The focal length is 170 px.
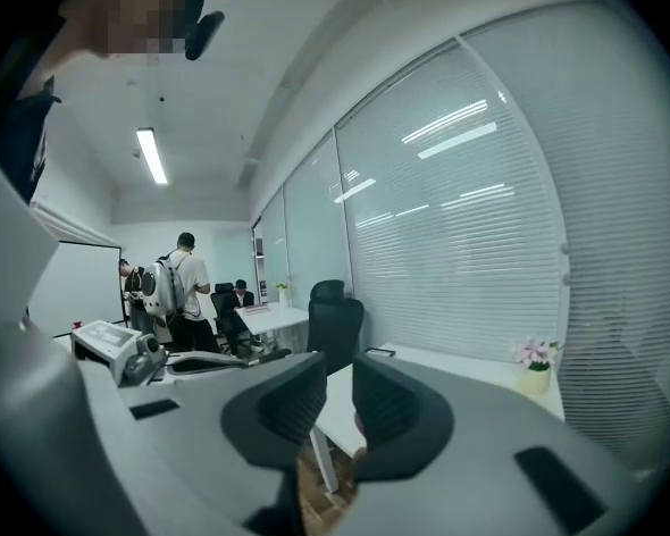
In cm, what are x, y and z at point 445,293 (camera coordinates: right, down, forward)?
(48.2, 11.1, 66.3)

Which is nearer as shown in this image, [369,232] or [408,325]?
[408,325]

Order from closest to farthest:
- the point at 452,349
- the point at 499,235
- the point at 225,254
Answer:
the point at 499,235 → the point at 452,349 → the point at 225,254

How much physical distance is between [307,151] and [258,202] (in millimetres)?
1922

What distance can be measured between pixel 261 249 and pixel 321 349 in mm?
3138

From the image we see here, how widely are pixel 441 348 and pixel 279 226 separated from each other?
6.968 ft

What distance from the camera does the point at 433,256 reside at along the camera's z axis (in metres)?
0.699

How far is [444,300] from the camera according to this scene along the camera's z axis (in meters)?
0.669

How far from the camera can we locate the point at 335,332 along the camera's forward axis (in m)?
1.065

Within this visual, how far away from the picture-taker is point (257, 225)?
3466mm

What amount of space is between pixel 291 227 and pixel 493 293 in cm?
183.6

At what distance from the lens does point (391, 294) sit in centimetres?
90.3

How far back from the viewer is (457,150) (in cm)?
54.0

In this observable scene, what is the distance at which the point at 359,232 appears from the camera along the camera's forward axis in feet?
3.455

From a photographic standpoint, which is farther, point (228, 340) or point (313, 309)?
point (228, 340)

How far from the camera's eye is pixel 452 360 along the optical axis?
0.577m

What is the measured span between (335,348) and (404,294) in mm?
552

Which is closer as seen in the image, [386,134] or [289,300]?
[386,134]

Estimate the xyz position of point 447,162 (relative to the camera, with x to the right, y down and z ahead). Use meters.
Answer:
(0.481, -0.454, 0.585)

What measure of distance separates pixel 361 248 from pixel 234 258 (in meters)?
3.323

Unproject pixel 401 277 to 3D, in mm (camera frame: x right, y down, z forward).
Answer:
(341, 50, 842)

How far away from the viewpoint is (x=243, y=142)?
2.252 m

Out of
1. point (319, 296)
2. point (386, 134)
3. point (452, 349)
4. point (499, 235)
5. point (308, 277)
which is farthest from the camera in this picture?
point (308, 277)
